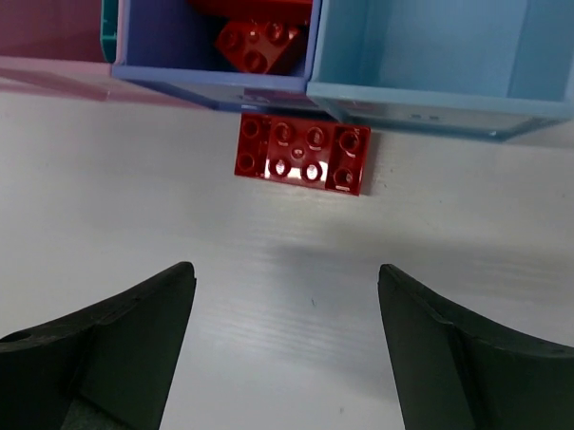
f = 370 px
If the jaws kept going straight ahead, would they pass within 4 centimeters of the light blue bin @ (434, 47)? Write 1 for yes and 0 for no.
0
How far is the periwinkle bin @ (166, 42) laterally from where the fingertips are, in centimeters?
left 5.1 centimeters
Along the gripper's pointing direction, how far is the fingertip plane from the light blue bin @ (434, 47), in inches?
3.6 inches
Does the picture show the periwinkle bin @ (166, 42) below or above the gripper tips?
above
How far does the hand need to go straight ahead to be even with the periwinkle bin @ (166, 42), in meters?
0.079 meters
